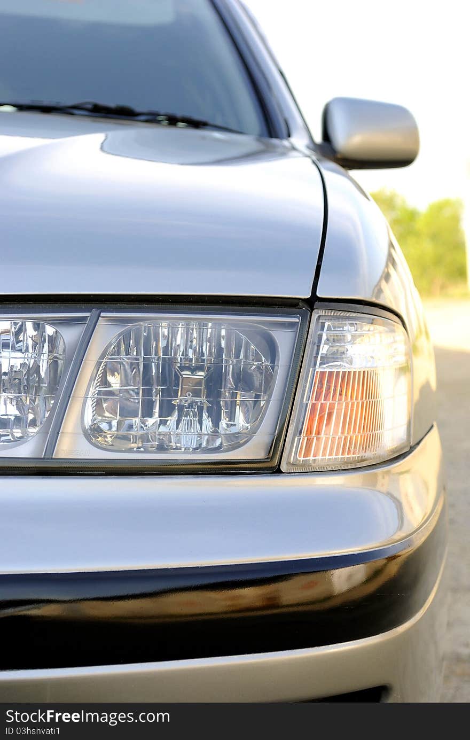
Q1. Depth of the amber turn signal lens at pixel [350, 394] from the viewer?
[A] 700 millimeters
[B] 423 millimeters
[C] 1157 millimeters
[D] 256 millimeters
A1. C

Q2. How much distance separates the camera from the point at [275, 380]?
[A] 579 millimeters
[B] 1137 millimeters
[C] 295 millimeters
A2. B

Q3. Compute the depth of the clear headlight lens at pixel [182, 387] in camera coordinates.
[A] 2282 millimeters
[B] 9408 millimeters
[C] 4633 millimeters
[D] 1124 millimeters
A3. D

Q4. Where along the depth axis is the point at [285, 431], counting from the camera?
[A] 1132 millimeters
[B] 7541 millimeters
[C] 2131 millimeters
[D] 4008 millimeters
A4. A

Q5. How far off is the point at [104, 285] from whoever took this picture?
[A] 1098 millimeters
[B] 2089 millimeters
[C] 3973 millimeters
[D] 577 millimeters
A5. A

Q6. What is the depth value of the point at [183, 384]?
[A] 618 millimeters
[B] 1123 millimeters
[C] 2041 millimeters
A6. B

